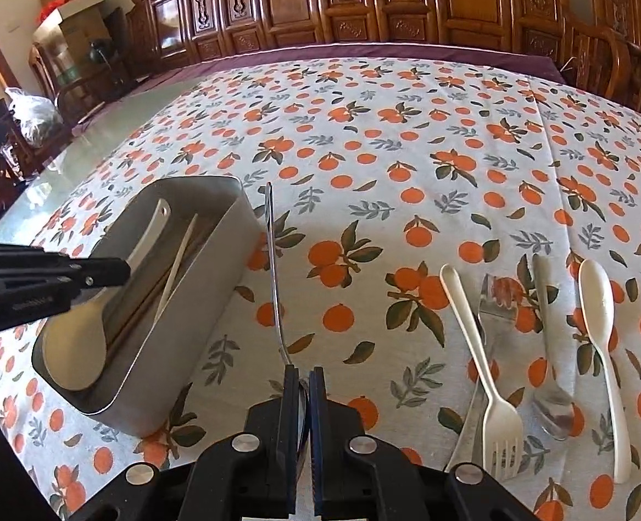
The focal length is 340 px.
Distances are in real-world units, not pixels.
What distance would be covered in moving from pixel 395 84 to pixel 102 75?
1.751 meters

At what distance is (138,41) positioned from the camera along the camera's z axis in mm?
1457

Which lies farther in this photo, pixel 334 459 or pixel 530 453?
pixel 530 453

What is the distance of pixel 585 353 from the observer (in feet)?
0.564

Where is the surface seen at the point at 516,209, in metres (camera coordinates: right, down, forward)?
(0.175, -0.049, 0.265)

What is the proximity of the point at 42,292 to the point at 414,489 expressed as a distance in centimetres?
17.2

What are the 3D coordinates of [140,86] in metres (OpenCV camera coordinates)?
(-0.915, -0.937, 1.418)

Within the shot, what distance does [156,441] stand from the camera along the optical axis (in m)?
0.186

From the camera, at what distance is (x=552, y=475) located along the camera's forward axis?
5.14 inches

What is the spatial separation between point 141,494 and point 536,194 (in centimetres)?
35.1

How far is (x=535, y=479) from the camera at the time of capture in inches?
5.21

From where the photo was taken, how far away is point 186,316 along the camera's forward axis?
206mm

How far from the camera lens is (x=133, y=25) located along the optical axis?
4.570ft

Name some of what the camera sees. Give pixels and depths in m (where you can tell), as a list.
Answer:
- tabletop [415, 143]: 0.350 m
- metal fork [496, 317]: 0.192 m
- box [228, 259]: 0.246 m
- white plastic fork [486, 363]: 0.176 m
- white spoon [605, 358]
- metal spoon [273, 275]: 0.260 m

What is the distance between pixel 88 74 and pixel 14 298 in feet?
6.496

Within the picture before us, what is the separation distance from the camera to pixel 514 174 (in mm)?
295

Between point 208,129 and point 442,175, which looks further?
point 208,129

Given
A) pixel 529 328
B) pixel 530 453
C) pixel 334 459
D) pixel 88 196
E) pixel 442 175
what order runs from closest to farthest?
pixel 334 459, pixel 530 453, pixel 529 328, pixel 442 175, pixel 88 196
